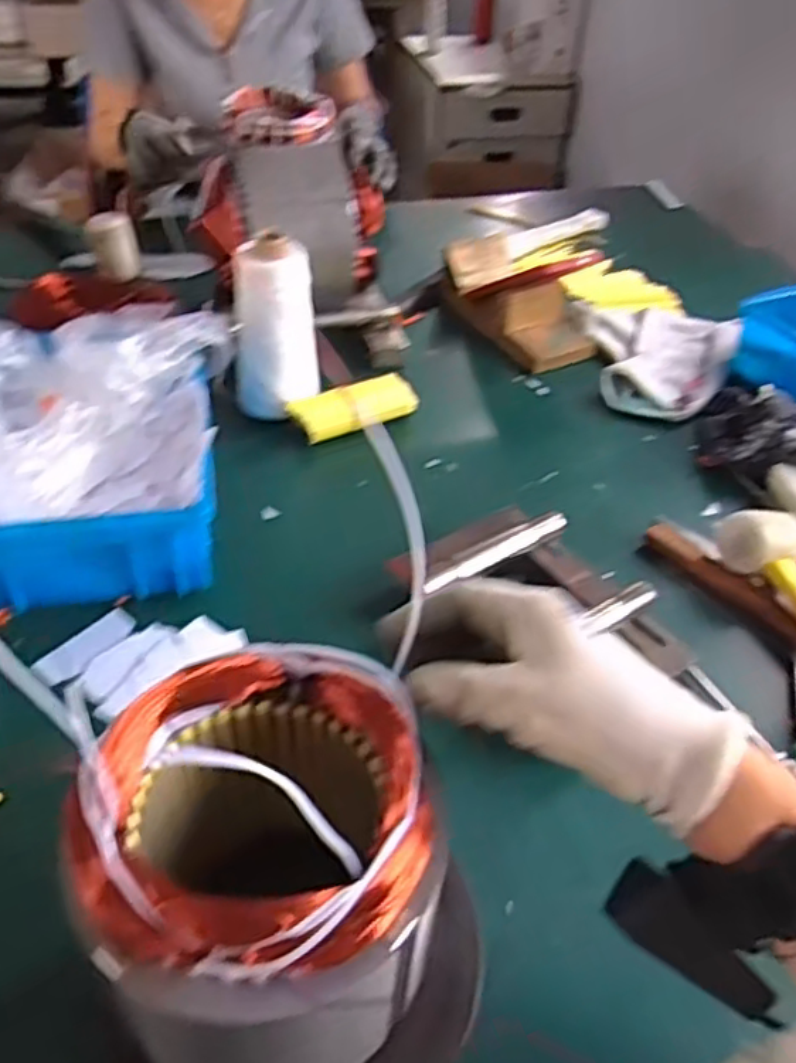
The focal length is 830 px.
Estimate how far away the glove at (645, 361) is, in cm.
92.1
